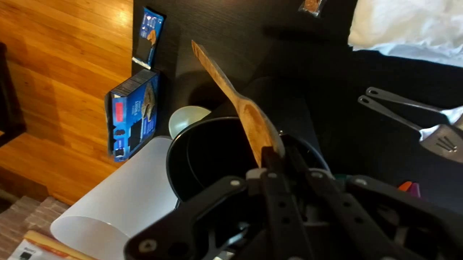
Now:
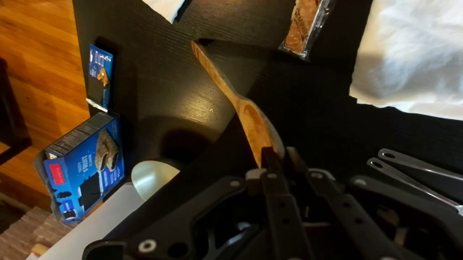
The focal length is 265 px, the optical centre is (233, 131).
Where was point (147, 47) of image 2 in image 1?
[192, 12]
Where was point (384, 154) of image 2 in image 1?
[370, 92]
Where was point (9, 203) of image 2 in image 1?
out of view
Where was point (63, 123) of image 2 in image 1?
[62, 107]
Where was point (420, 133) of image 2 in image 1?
[395, 72]
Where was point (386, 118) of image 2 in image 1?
[372, 62]
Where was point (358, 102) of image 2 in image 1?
[353, 49]
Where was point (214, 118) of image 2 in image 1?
[242, 70]
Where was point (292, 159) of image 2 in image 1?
on the gripper
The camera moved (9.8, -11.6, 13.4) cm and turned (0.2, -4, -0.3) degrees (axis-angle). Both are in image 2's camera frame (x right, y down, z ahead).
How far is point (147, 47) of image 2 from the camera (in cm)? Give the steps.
Match in image 1: (192, 12)
Lens distortion: small
Without the rotation = (192, 12) rotated by (-0.2, 4, 0.3) degrees = (211, 14)
Parallax in x = 211 - 147 = 64 px
Pixels from centre = 211 - 233 = -22 px
Depth = (focal length * move right - pixels from centre * move ahead) / parallax = (265 * 9.8 - (-22) * 13.4) / 64 = (2597 - (-294.8)) / 64 = 2891.8 / 64 = 45.2 cm
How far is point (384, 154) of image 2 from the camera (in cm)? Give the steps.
Match in image 1: (370, 92)
Lens distortion: small
Without the rotation = (370, 92) rotated by (-0.2, 4, 0.3) degrees = (394, 92)
Parallax in y = 92 - 154 = -62 px
Pixels from centre = 92 - 131 = -39 px
Depth = (focal length * move down - pixels from centre * move ahead) / parallax = (265 * (-11.6) - (-39) * 13.4) / (-62) = (-3074 - (-522.6)) / (-62) = -2551.4 / (-62) = 41.2 cm
